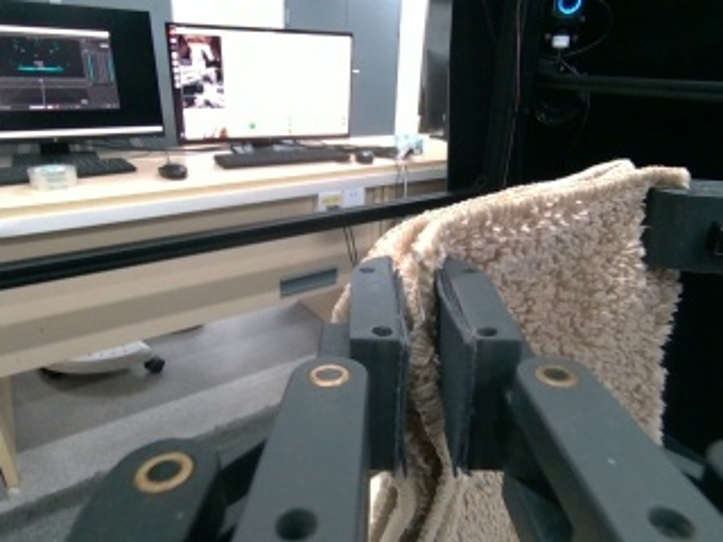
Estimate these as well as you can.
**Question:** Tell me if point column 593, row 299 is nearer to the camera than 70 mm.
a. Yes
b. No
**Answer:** b. No

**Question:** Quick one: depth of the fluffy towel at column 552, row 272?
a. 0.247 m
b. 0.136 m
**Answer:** b. 0.136 m

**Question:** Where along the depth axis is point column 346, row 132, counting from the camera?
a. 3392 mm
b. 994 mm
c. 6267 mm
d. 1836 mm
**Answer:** d. 1836 mm

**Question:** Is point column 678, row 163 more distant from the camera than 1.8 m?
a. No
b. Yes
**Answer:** a. No

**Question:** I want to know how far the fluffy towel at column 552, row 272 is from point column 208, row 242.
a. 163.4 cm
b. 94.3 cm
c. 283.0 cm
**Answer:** b. 94.3 cm

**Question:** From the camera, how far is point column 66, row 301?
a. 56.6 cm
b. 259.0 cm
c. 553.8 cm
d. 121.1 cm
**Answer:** d. 121.1 cm

